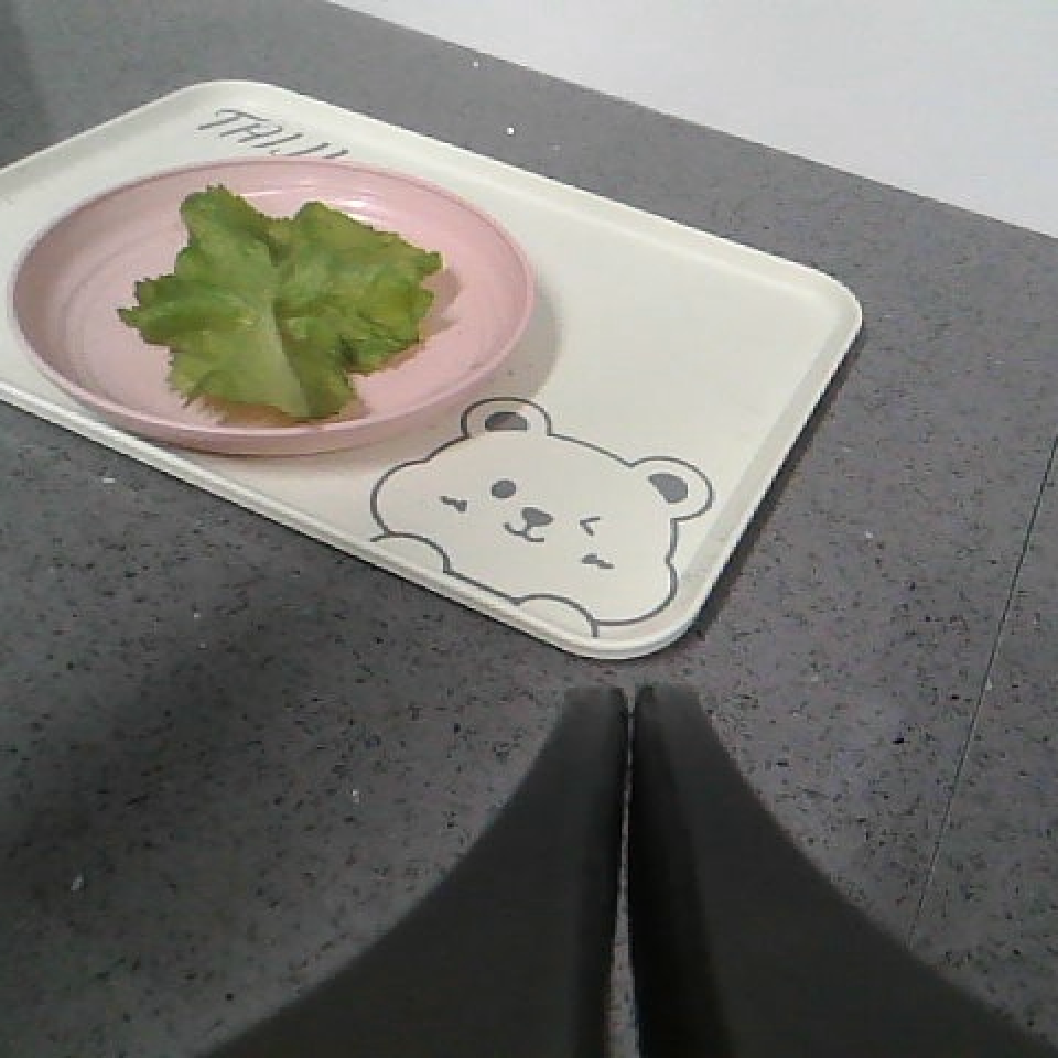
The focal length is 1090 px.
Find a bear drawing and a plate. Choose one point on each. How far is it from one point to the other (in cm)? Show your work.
Bear drawing: at (525, 512), depth ≈ 40.1 cm
Plate: at (122, 236), depth ≈ 47.2 cm
Gap across the image ≈ 21.5 cm
Depth gap = 47.2 - 40.1 = 7.1 cm
Total distance = sqrt(gap across the image^2 + depth gap^2) = sqrt(21.5^2 + 7.1^2) = 22.6 cm
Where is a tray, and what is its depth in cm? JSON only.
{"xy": [578, 497], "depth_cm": 41.1}
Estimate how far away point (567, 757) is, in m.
0.10
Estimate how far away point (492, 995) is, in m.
0.06
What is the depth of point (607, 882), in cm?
8.0
